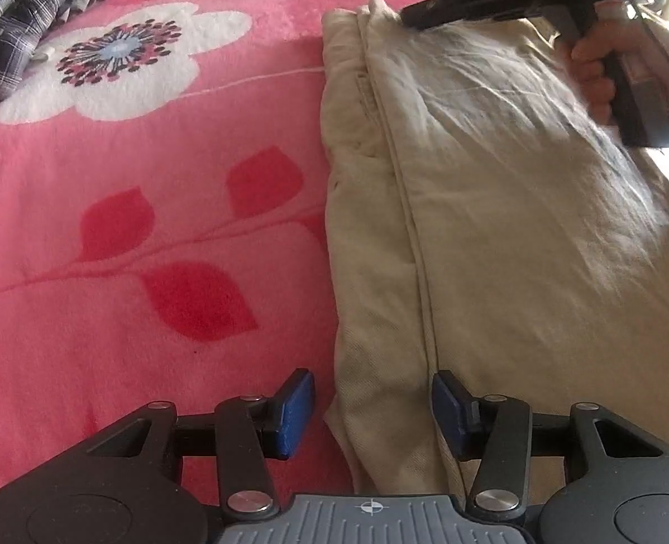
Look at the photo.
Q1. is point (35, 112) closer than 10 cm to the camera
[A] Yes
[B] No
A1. B

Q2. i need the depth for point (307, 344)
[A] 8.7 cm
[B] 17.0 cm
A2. B

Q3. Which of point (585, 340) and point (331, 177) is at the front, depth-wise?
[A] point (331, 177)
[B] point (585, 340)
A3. B

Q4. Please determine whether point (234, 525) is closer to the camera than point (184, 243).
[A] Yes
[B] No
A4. A

